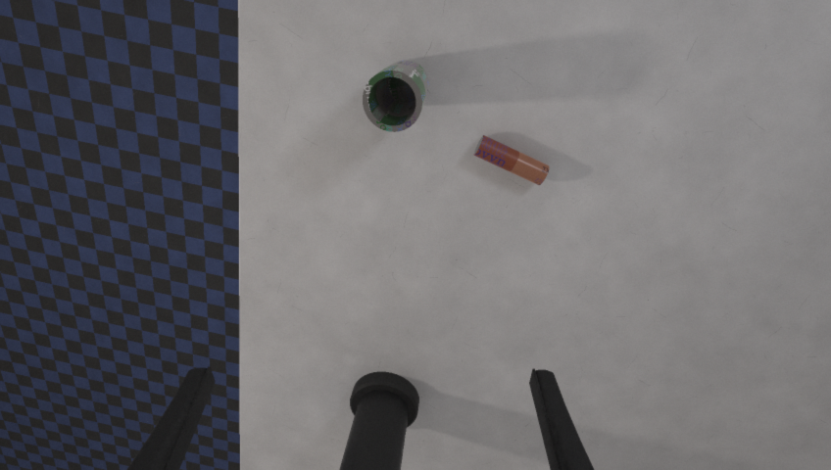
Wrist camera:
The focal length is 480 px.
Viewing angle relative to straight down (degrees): 28 degrees
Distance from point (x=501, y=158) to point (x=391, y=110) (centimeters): 11.2 cm
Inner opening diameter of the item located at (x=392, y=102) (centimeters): 3.7 cm
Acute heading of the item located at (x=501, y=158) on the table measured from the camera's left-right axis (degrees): 24 degrees
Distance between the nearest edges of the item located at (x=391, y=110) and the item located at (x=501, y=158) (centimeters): 6.5 cm
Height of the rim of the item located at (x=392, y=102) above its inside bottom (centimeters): 7.9 cm
